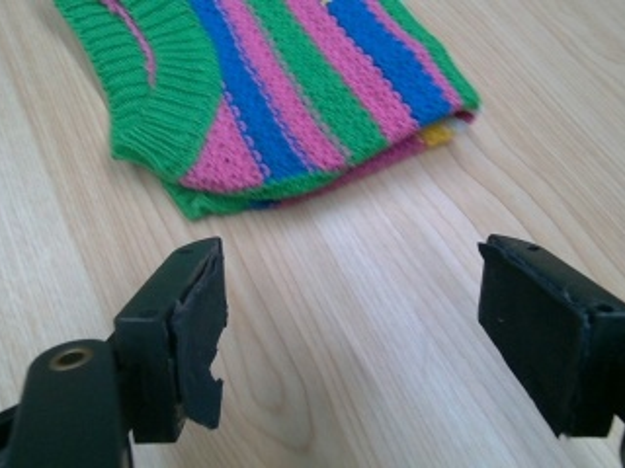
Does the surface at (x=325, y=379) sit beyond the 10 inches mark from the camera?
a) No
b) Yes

a

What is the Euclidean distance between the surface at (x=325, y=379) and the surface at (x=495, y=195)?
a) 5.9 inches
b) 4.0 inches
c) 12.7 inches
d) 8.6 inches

b

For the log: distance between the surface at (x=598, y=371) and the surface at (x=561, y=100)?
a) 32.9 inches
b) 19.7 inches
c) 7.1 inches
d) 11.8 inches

c

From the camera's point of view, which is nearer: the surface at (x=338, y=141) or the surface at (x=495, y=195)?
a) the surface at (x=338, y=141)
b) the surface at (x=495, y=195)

a

